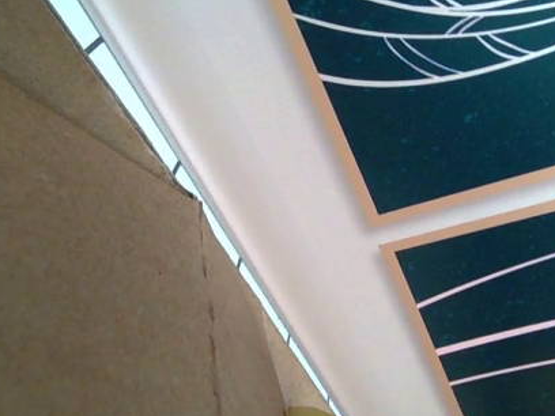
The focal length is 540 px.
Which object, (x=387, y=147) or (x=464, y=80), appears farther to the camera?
(x=387, y=147)

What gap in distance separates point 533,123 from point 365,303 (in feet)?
0.730

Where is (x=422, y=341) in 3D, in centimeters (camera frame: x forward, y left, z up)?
(54.4, -14.8, -13.7)

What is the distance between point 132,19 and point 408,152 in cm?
22.6

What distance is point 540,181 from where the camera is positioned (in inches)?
16.64

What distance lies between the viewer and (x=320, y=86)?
0.400 m

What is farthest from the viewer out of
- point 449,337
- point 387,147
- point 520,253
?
point 449,337

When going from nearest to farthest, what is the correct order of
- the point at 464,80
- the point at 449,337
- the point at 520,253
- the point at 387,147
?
the point at 464,80
the point at 387,147
the point at 520,253
the point at 449,337

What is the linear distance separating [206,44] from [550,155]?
26.8cm

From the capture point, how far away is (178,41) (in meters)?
0.391

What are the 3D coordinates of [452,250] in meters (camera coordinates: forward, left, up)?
(0.473, -0.153, -0.038)

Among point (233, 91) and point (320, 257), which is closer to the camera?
point (233, 91)

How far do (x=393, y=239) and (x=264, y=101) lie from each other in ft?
0.549

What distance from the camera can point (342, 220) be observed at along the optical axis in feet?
1.533

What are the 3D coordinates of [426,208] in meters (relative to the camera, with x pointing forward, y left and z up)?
(0.450, -0.123, -0.001)

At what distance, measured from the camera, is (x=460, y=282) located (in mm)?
492

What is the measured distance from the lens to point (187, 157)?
426 mm

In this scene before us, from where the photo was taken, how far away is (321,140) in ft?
1.394

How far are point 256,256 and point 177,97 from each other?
0.533 feet

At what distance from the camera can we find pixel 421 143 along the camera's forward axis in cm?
41.7

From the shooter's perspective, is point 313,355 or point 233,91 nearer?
point 233,91

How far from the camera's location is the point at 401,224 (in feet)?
1.516

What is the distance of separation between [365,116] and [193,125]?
0.132 metres
